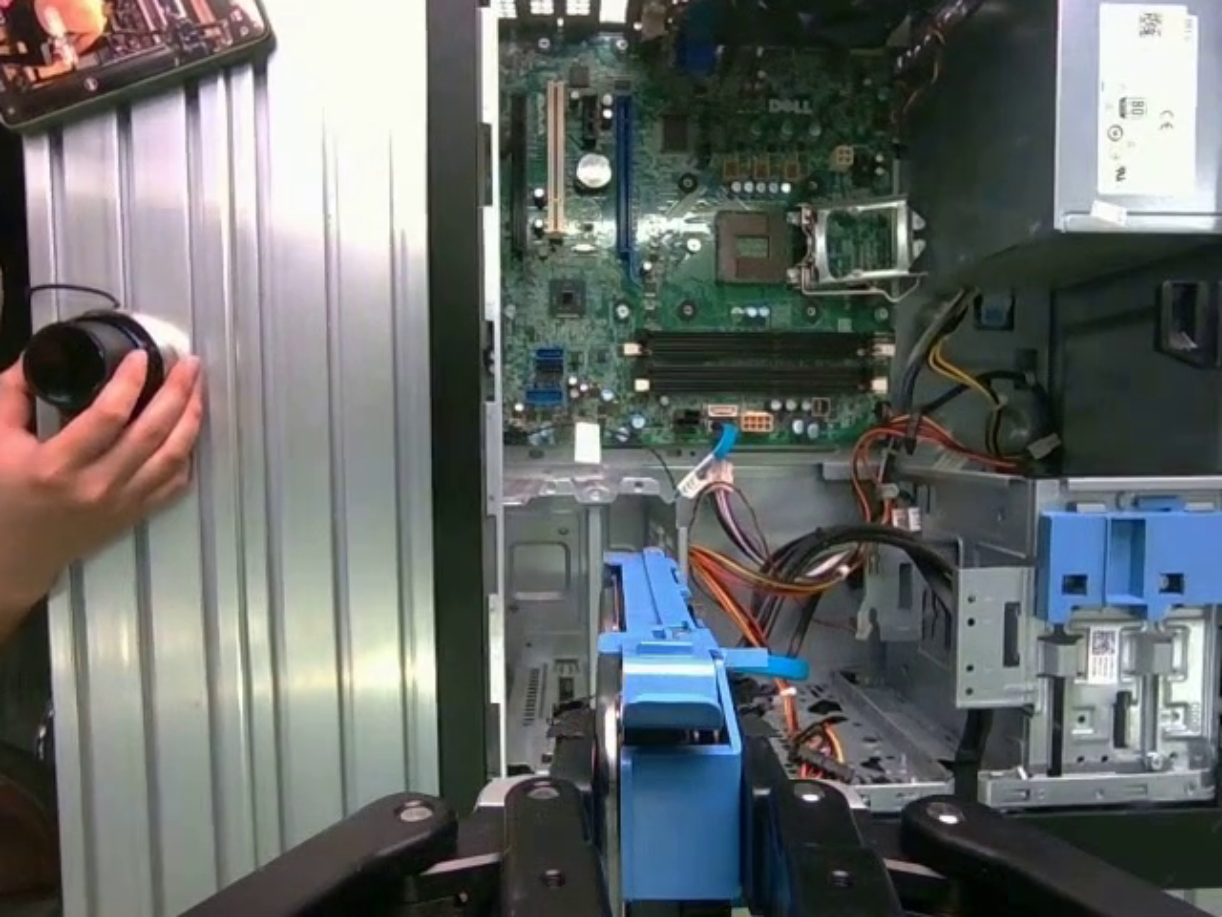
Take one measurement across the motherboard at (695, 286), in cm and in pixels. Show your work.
Real size ≈ 21.9 cm
Endpoints: (694, 442), (698, 74)
Size in pixels = √((698 - 694)² + (442 - 74)²) = 368 px
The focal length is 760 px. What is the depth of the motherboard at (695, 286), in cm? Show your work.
Distance from the camera = focal length · real size / size in pixels = 760 · 21.9 / 368 = 45.2 cm
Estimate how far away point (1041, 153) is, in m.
0.323
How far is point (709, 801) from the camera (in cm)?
12.7
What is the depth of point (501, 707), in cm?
30.5
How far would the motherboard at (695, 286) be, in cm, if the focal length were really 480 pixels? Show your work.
Distance from the camera = focal length · real size / size in pixels = 480 · 21.9 / 368 = 28.6 cm
